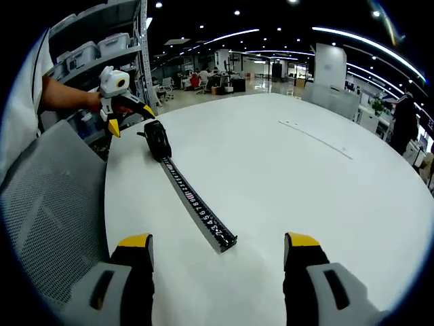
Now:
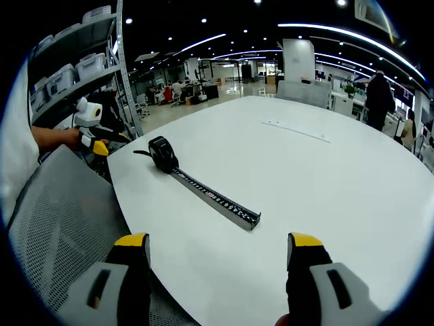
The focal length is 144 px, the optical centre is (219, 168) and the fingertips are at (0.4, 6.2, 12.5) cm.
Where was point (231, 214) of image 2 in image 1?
[204, 227]
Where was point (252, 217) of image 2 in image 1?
[227, 237]
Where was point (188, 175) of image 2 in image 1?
[176, 167]
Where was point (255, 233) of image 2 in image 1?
[227, 257]
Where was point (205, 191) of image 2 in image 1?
[185, 191]
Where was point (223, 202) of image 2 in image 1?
[200, 208]
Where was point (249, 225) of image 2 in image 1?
[219, 246]
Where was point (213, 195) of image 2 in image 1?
[192, 198]
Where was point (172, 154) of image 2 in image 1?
[165, 141]
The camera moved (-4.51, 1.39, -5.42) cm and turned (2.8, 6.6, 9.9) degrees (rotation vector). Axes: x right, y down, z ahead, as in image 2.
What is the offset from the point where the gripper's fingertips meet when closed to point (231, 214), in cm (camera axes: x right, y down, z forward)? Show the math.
In image 1: (204, 227)
Lens distortion: small
Corrected for the turn = (204, 227) rotated by (-2.8, -6.6, -9.9) degrees = (198, 240)
Parallax in x = 198 - 231 = -33 px
Pixels from centre = 198 - 219 = -21 px
Depth = (focal length × move right - pixels from centre × move ahead) / parallax = (144 × (-4.51) - (-21) × (-5.42)) / (-33) = (-649.44 - 113.82) / (-33) = -763.26 / (-33) = 23.1 cm
Right of the camera ≈ 2.0 cm
Down from the camera ≈ 7.8 cm
From the fingertips = (right, down, depth) - fingertips = (2.0, 7.8, 23.1) - (0.4, 6.2, 12.5) = (1.6, 1.6, 10.6) cm
Between the fingers? no
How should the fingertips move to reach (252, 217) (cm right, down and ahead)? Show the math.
In image 1: (227, 237)
Lens distortion: small
Corrected for the turn = (227, 237) rotated by (-2.8, -6.6, -9.9) degrees = (223, 244)
Parallax in x = 223 - 252 = -29 px
Pixels from centre = 223 - 219 = 4 px
Depth = (focal length × move right - pixels from centre × move ahead) / parallax = (144 × (-4.51) - 4 × (-5.42)) / (-29) = (-649.44 - (-21.68)) / (-29) = -627.76 / (-29) = 21.6 cm
Right of the camera ≈ 5.2 cm
Down from the camera ≈ 7.8 cm
From the fingertips = (right, down, depth) - fingertips = (5.2, 7.8, 21.6) - (0.4, 6.2, 12.5) = (4.8, 1.6, 9.1) cm
Between the fingers? no
